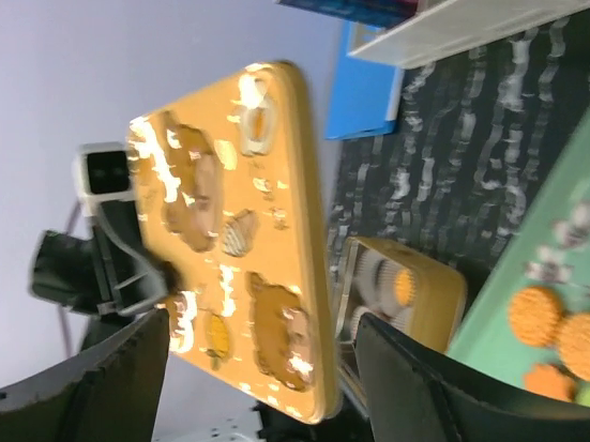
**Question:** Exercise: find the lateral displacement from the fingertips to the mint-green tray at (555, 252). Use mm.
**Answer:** Right by 234 mm

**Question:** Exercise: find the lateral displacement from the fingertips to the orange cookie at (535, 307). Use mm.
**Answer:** Right by 219 mm

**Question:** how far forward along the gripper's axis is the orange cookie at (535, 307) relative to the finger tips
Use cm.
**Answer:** 10.2 cm

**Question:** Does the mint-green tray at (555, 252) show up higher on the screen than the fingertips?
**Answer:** Yes

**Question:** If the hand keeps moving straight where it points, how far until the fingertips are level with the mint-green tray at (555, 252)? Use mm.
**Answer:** 136 mm

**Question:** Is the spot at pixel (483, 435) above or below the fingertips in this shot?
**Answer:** Below

